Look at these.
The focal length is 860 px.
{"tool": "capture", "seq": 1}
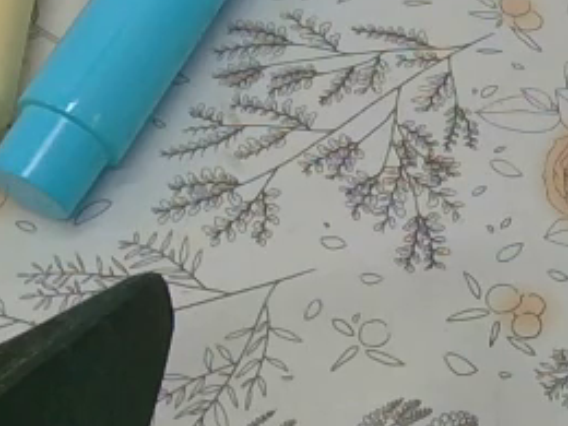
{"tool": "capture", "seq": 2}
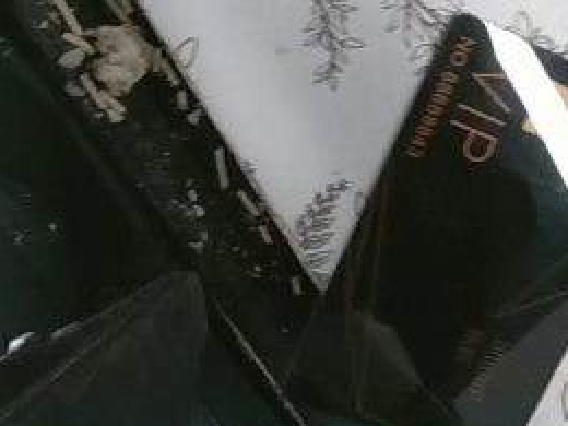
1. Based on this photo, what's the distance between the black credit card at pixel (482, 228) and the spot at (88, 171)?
3.0 inches
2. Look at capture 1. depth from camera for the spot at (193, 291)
9.4 inches
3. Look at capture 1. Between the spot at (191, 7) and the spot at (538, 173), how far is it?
4.5 inches
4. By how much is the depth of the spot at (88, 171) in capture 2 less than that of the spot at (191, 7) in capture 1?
3.5 inches
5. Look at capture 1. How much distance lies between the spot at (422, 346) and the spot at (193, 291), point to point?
2.5 inches
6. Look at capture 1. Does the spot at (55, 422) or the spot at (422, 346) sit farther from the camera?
the spot at (422, 346)
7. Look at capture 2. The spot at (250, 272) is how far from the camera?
6.9 inches
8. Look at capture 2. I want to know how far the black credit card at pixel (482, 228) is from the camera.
6.7 inches
